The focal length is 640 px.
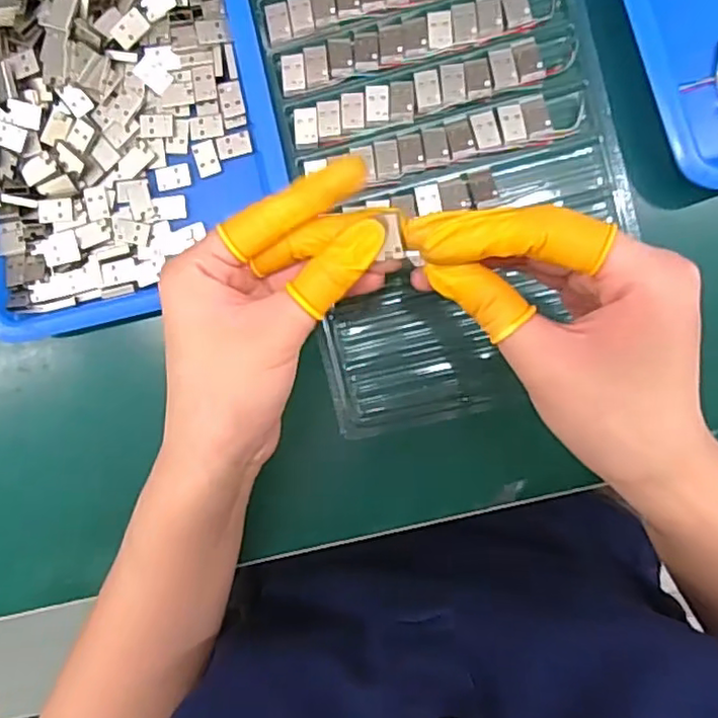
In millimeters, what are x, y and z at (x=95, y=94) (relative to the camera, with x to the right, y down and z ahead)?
(-138, -138, 313)

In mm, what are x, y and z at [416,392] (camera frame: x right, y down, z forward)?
(28, 16, 343)

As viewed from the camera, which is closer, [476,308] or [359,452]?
[476,308]

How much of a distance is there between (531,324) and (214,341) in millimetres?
118

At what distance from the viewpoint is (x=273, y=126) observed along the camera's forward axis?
308mm

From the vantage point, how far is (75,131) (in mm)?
313

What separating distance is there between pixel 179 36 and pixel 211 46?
0.73 inches

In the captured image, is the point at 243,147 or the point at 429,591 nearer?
the point at 429,591

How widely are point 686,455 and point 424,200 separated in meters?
0.165

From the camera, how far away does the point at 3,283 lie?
32.1 centimetres

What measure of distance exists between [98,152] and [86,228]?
0.040 meters

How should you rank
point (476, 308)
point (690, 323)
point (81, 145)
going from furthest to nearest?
point (81, 145) > point (476, 308) > point (690, 323)

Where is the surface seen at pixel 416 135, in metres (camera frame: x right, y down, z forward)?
(0.027, -0.115, 0.326)

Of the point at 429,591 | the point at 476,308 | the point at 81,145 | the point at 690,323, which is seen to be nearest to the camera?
the point at 690,323

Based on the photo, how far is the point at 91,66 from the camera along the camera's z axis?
1.006 ft

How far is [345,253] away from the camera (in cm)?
23.9

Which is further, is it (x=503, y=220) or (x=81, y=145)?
(x=81, y=145)

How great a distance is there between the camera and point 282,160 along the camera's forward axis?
312 mm

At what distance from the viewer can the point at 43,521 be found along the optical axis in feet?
1.159

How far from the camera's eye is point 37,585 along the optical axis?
0.356 m

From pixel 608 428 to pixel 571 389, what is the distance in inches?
0.70

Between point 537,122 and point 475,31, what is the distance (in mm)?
55

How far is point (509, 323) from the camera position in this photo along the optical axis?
241 millimetres
